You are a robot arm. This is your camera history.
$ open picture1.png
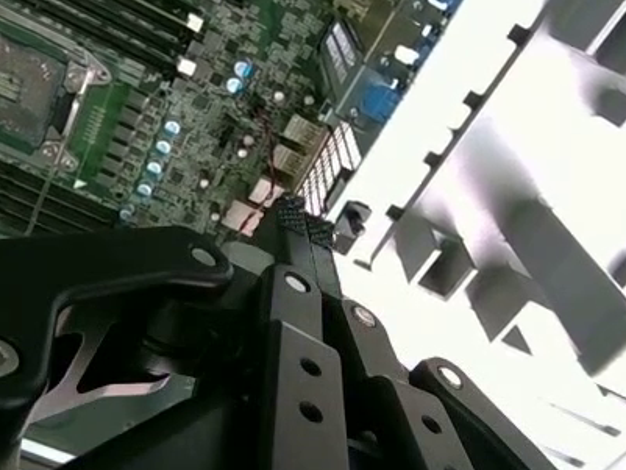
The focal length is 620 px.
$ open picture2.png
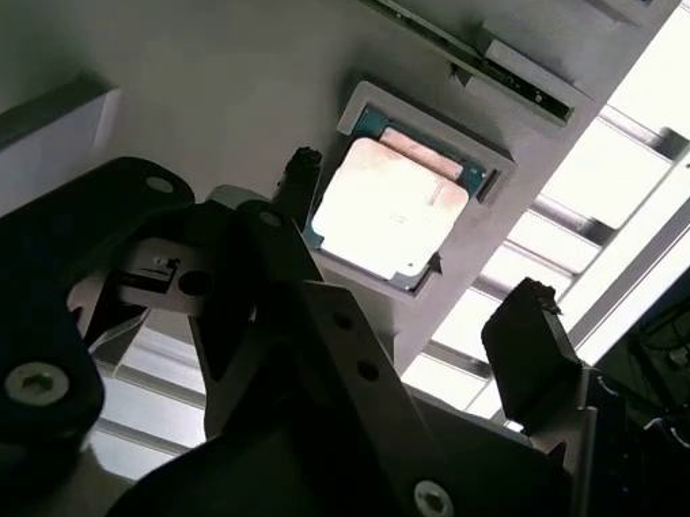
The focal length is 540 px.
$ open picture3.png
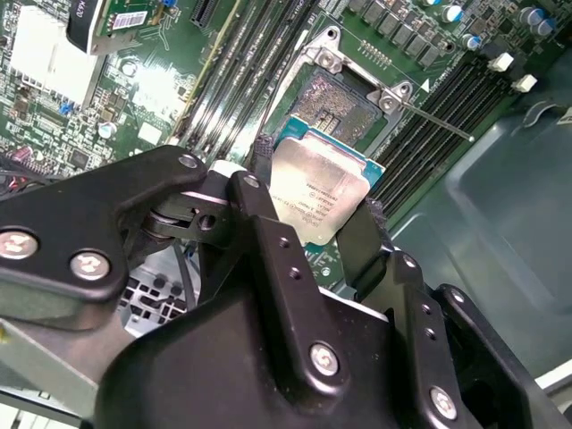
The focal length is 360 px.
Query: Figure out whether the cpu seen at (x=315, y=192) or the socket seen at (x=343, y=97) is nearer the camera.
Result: the cpu
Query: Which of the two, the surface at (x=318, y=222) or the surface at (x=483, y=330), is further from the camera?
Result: the surface at (x=318, y=222)
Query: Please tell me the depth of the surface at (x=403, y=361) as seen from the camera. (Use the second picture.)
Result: ~23.3 centimeters
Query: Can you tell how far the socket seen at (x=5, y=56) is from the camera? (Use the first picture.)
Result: ~31.4 centimeters
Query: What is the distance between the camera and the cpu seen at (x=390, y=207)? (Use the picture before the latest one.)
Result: ~17.9 centimeters
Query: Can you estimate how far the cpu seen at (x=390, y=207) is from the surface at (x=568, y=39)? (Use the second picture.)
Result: ~7.5 centimeters
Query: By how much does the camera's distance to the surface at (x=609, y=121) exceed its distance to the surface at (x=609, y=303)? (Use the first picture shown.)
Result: ~6.1 centimeters
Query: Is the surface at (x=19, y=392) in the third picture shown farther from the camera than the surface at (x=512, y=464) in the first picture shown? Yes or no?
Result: yes
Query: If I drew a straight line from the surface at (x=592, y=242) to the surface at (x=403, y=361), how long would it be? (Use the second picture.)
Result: ~9.3 centimeters
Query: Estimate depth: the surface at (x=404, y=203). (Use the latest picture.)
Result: ~25.8 centimeters
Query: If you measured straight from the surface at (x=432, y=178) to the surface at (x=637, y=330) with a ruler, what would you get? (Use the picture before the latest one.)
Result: ~109.3 centimeters
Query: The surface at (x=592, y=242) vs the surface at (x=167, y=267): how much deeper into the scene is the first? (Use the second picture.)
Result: ~10.6 centimeters
